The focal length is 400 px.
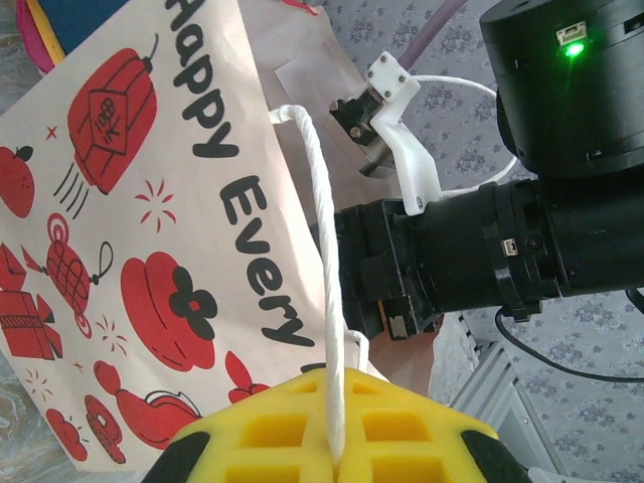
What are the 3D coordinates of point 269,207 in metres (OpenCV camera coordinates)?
(-0.019, -0.011, 0.129)

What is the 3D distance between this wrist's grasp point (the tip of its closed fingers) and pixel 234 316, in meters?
0.070

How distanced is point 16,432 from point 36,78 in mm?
299

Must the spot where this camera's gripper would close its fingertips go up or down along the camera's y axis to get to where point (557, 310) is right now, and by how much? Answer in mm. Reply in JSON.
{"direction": "down", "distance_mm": 73}

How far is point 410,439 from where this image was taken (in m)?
0.071

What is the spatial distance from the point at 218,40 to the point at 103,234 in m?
0.103

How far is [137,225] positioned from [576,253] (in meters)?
0.177

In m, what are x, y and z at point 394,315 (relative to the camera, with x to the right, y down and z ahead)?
(0.030, 0.032, 0.173)

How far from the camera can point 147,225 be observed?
161 millimetres

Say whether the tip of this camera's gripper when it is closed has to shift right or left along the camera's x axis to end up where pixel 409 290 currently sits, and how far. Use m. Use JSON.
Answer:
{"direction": "right", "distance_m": 0.034}

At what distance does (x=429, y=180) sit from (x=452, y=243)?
0.158 ft

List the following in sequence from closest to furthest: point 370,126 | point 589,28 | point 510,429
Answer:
point 589,28
point 370,126
point 510,429

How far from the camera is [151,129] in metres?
0.147

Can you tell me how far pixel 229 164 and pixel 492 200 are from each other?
0.372ft

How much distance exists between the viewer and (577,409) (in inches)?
25.66

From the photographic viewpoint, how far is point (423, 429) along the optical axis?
67 millimetres

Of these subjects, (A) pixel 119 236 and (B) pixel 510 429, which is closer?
(A) pixel 119 236

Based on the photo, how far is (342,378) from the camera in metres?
0.070

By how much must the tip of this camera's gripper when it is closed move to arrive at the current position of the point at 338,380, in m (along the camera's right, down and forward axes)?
(0.001, -0.011, -0.024)

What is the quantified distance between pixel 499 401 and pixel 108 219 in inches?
26.31

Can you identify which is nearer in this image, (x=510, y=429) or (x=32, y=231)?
(x=32, y=231)

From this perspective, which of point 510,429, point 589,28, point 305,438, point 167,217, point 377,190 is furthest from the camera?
point 510,429

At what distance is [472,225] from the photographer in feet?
0.570

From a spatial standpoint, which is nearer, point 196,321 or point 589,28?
point 589,28

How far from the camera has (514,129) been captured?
148mm

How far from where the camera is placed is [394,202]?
179 millimetres

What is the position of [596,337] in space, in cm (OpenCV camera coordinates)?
(41.1, 14.6, 59.6)
